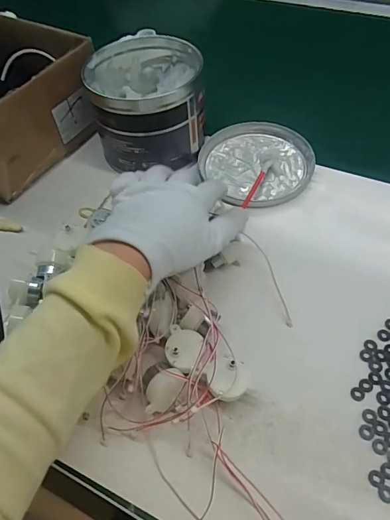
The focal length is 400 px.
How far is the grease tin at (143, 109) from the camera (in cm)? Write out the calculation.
Endpoints: (144, 29), (144, 170)
Real size ≈ 16.4 cm
Size in pixels = 170 - 29 = 141 px
Depth = focal length * real size / size in pixels = 400 * 16.4 / 141 = 46.5 cm
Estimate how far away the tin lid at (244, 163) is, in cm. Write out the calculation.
Endpoints: (197, 163), (315, 163)
Real size ≈ 13.7 cm
Size in pixels = 315 - 197 = 118 px
Depth = focal length * real size / size in pixels = 400 * 13.7 / 118 = 46.4 cm
